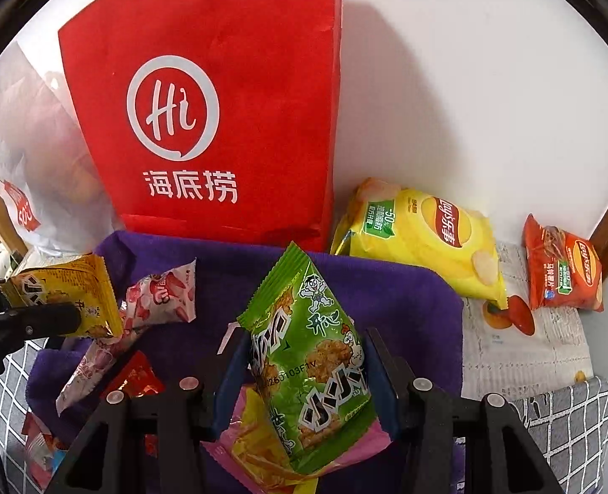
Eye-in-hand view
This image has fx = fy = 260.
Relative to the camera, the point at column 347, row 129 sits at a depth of 0.25 meters.
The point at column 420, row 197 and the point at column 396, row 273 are 0.10 meters apart.
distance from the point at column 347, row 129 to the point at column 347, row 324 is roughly 0.22 meters
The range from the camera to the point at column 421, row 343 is 0.16 meters.
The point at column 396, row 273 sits 0.20 meters from the camera.
